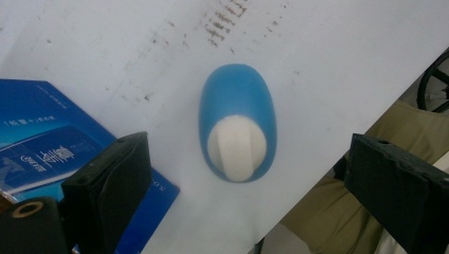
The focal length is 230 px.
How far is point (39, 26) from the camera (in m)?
0.31
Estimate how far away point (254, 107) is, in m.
0.14
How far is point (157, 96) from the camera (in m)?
0.32
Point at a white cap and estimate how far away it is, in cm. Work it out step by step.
Location: (236, 141)
Edge pixels: (215, 125), (257, 167)
Span in pixels = sqrt((257 - 215)^2 + (167 - 125)^2) = 59 px
Real span ≈ 3.2 cm
Distance from the camera = focal length * real span / span in pixels = 230 * 3.2 / 59 = 12.5 cm
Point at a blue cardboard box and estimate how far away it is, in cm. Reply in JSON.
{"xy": [53, 138], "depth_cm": 24.3}
